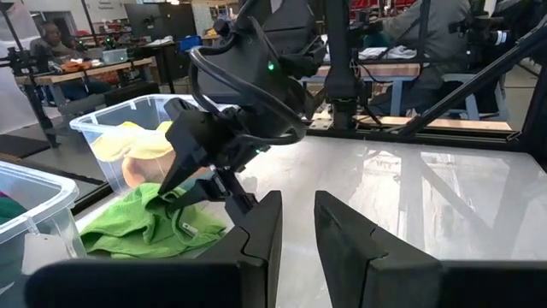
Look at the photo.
> Nudging the white tag located at 46,251 so it sits nearer the image's vertical centre line means moving it which way, right or left?
right
> Does dragging the dark green towel located at 135,231 rightward take it away from the middle of the image?
no
